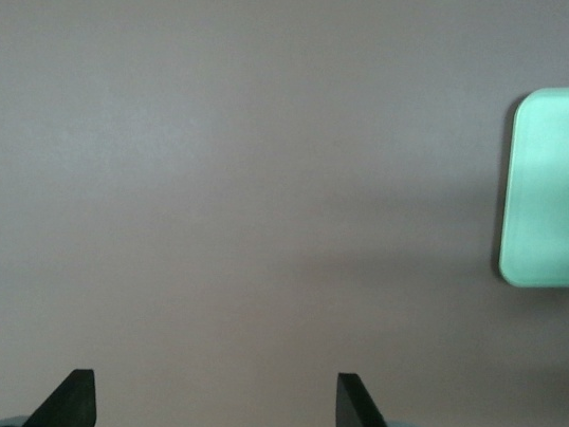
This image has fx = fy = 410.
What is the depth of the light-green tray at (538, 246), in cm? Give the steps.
True size ≈ 27.0 cm
Edge pixels: (538, 91), (538, 286)
Size in the image = 286 - 91 = 195 px
Depth = focal length * true size / size in the image = 410 * 27.0 / 195 = 56.8 cm
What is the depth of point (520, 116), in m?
0.542
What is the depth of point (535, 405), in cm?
61.7
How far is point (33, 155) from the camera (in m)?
0.582
